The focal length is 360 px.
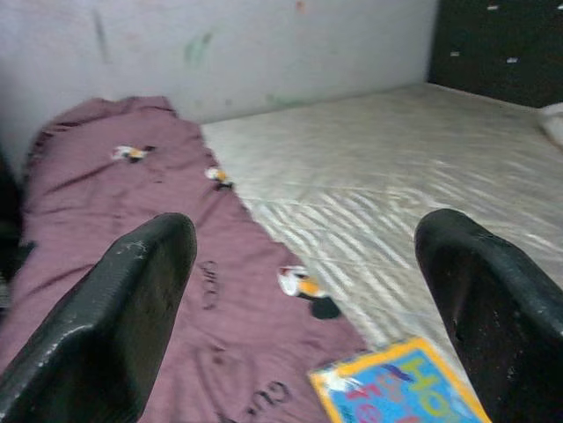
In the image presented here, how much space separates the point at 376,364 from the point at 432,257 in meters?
0.428

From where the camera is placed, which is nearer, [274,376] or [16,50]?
[274,376]

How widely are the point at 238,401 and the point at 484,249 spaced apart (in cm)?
39.5

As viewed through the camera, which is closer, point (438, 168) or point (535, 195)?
point (535, 195)

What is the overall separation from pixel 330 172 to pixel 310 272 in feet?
1.353

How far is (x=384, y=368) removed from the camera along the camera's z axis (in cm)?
46.3

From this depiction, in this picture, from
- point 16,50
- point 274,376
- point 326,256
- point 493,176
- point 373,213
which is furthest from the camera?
point 16,50

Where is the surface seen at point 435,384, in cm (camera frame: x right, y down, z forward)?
(19.1, 21.9, 45.2)

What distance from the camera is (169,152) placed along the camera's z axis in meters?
1.074

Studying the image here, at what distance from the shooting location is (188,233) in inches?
3.88

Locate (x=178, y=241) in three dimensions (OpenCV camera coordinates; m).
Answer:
(-0.027, 0.008, 0.091)

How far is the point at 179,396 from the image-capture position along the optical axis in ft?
1.302

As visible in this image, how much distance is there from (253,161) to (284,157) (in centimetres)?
9.6

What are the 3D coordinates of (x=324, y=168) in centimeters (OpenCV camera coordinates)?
(11.4, -11.9, 101.8)

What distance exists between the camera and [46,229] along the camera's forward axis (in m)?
0.781

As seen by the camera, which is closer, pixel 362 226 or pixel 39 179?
pixel 362 226

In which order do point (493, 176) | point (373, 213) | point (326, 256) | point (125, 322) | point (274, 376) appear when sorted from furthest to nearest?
point (493, 176), point (373, 213), point (326, 256), point (274, 376), point (125, 322)

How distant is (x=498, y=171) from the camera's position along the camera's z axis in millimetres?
956

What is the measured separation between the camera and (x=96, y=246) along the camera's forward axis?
71.6cm

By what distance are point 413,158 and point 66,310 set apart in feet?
3.572

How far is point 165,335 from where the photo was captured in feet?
0.275

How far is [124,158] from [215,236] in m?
0.497

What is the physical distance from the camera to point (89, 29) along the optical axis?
113.3 cm
